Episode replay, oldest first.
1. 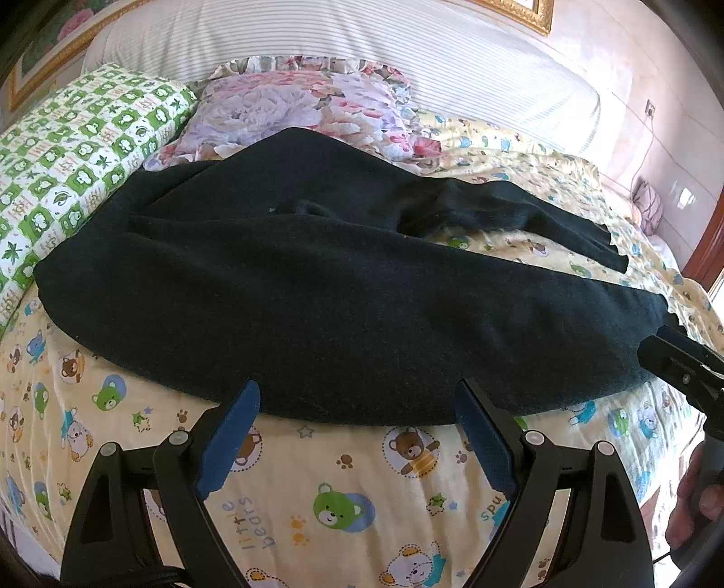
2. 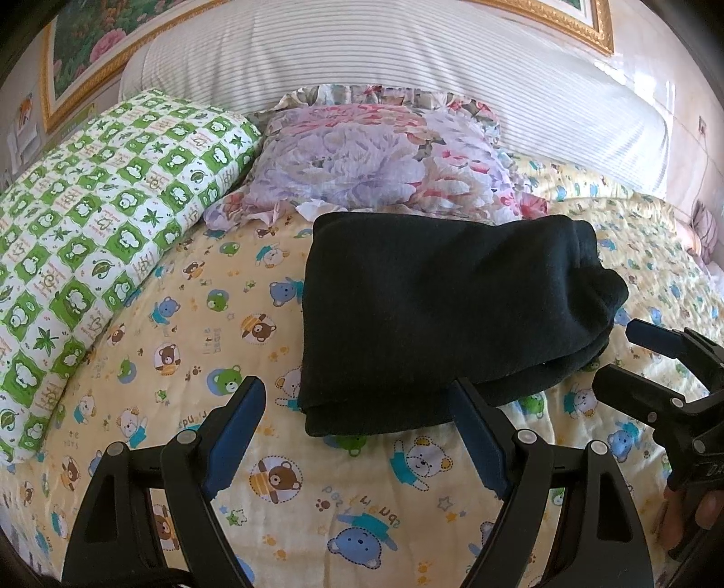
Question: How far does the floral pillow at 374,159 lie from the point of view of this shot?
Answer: around 31.1 cm

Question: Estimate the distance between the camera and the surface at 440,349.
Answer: around 13.8 cm

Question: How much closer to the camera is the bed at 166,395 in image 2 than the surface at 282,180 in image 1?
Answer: 8.9 cm

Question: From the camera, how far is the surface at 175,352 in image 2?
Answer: around 19.6 cm

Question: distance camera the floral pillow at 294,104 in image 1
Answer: around 34.3 cm

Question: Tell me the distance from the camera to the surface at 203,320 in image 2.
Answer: around 22.2 cm

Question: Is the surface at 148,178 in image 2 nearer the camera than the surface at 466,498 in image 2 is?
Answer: no

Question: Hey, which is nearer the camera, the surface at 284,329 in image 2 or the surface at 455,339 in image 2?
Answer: the surface at 455,339 in image 2

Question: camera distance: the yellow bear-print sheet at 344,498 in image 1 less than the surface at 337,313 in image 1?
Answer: yes

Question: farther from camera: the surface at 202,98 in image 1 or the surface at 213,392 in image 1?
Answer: the surface at 202,98 in image 1

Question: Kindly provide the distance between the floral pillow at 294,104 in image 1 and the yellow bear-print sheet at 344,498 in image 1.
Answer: around 47.3 cm

